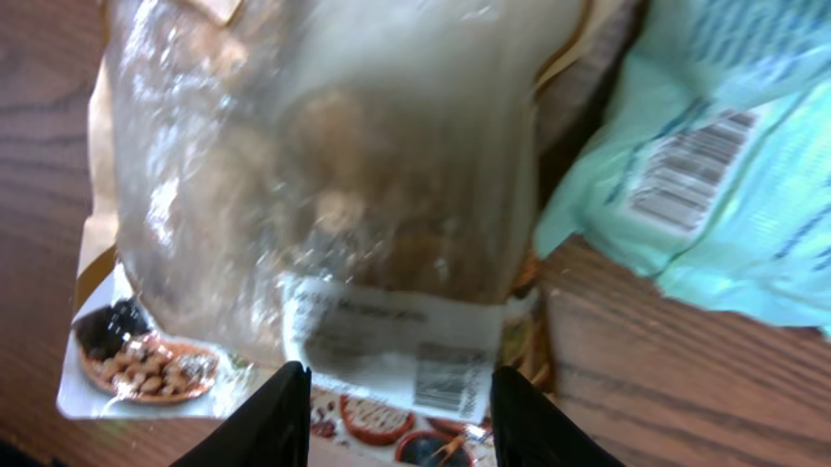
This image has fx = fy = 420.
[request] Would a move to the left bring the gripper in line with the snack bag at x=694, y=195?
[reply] nope
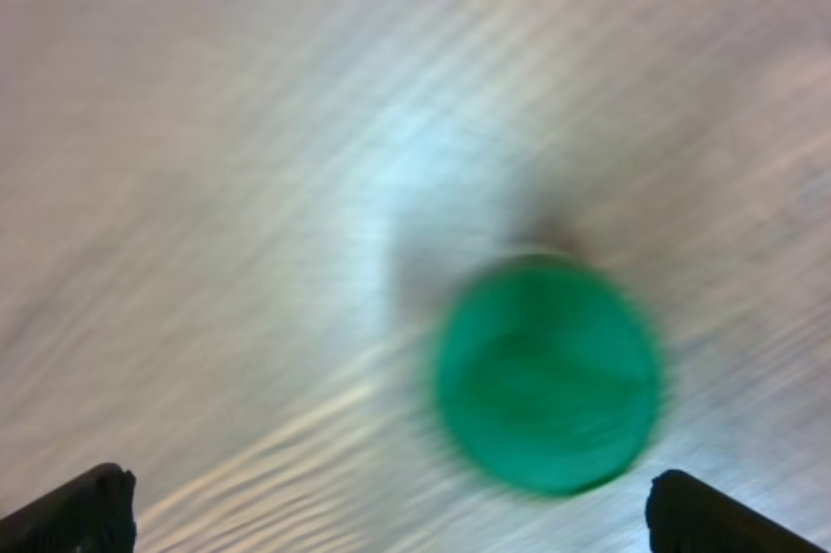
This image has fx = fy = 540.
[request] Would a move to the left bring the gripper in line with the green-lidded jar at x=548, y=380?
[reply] nope
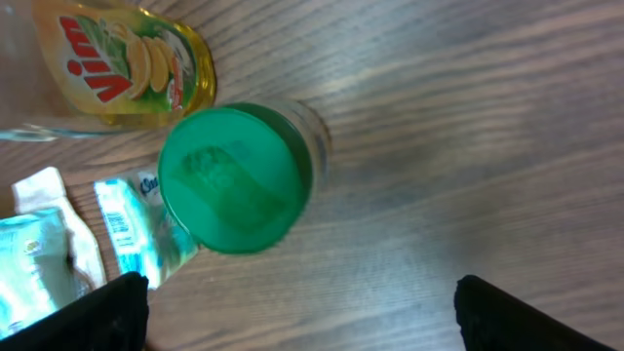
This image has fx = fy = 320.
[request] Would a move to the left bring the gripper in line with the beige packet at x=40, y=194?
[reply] yep
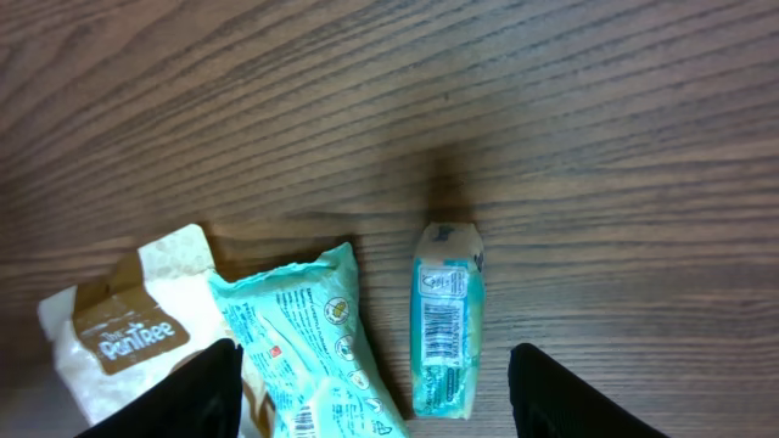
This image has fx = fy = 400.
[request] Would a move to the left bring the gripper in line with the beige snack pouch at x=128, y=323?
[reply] yep
